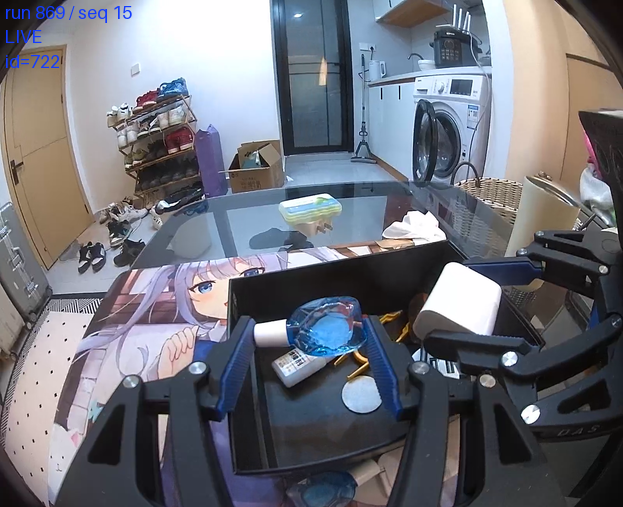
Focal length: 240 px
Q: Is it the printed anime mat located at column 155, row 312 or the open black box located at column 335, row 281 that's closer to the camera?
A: The open black box
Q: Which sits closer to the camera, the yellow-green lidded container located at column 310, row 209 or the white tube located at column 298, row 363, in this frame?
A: The white tube
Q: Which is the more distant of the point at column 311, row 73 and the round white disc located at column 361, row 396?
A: The point at column 311, row 73
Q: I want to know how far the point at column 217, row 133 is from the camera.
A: ~158.0cm
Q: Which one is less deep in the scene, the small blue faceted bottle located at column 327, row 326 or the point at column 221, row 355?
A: The point at column 221, row 355
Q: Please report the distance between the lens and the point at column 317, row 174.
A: ~207.1cm
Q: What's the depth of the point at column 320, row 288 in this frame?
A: ~17.0cm
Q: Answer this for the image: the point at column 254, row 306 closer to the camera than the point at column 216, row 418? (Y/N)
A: N
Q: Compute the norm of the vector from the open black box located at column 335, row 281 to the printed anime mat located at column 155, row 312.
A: ~20.4cm
